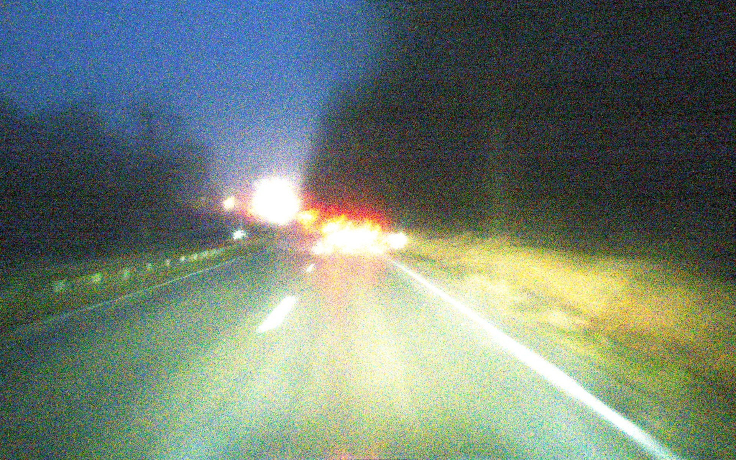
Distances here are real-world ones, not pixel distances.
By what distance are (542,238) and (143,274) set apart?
13.1 metres

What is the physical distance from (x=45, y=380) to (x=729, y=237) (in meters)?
11.9

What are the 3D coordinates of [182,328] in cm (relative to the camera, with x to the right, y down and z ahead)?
(-290, 148, 938)

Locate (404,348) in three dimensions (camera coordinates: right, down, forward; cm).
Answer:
(39, 148, 789)

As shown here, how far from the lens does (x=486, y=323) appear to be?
1013cm

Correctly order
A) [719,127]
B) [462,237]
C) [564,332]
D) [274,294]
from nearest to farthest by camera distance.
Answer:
[564,332] → [719,127] → [274,294] → [462,237]

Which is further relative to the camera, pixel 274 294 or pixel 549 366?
pixel 274 294

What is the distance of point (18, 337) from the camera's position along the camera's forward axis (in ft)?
28.5

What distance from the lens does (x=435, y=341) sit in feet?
27.5

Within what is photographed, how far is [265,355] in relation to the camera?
285 inches

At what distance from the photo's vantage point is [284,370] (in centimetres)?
669

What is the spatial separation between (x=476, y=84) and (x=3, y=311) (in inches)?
726

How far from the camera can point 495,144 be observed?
24.3 m

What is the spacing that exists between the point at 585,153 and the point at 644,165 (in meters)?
3.10

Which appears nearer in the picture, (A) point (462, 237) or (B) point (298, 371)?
(B) point (298, 371)

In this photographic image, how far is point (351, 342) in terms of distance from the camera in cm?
815

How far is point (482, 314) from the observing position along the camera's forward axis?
36.0 ft

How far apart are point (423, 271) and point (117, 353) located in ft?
46.0

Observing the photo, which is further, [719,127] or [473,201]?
[473,201]

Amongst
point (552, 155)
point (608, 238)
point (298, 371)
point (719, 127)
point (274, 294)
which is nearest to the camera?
point (298, 371)

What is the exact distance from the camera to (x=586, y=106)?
17.8 meters

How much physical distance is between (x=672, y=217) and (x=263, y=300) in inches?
405

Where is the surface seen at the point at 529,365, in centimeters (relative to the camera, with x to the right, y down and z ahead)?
(176, 151, 702)
